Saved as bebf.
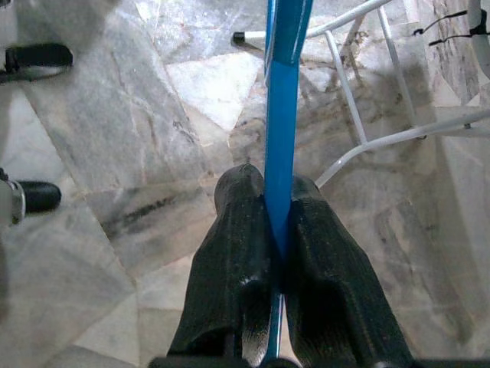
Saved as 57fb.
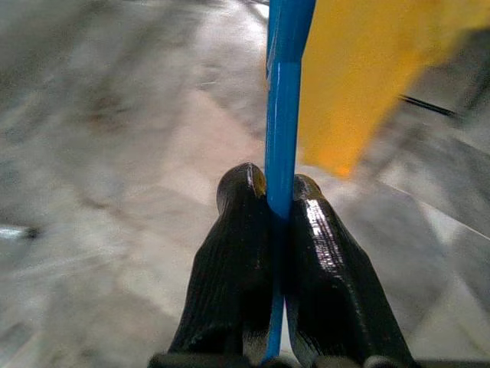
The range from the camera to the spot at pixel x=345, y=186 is nine hundred fifteen millimetres.
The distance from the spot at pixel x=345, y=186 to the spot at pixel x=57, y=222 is seven hundred ninety-eight millimetres.
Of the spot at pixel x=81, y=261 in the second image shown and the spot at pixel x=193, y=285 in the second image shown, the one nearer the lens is the spot at pixel x=193, y=285 in the second image shown.
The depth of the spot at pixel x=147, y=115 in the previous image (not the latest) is seven hundred fifty-three millimetres.
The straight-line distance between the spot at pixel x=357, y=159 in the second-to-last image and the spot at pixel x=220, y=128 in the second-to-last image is four hundred sixty-nine millimetres.
